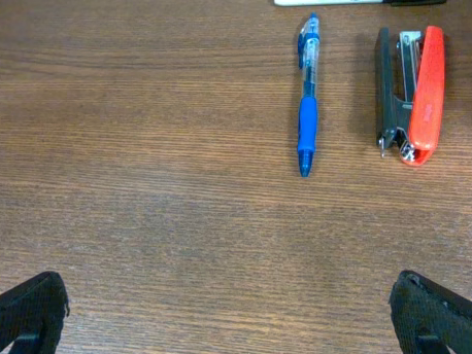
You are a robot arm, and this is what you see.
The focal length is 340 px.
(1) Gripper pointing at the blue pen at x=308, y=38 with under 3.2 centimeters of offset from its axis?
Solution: no
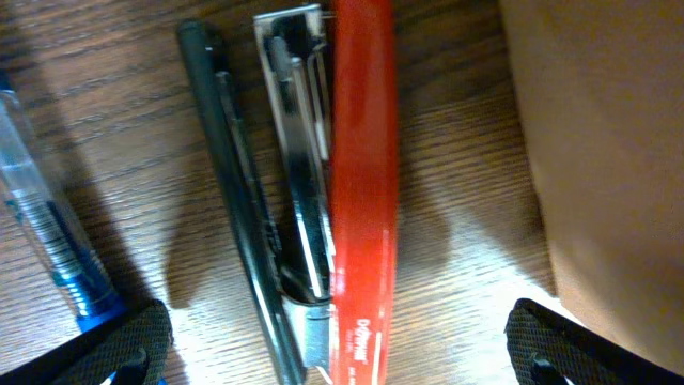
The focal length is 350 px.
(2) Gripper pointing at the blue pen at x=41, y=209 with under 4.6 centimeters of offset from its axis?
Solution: no
